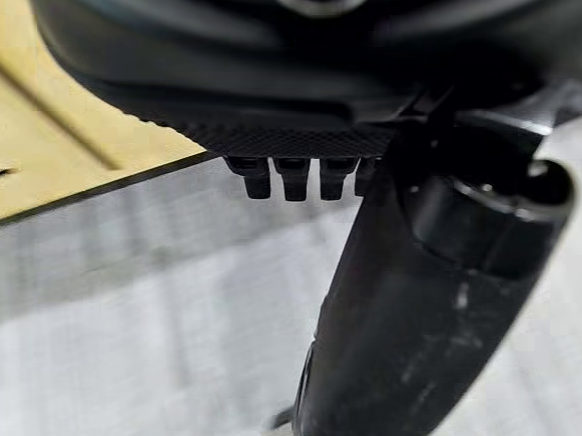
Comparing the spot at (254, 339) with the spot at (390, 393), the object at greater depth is the spot at (254, 339).
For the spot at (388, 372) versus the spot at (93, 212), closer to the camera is the spot at (388, 372).
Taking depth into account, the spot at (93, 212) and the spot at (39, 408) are 37.8cm apart.
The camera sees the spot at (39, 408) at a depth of 55.3cm.
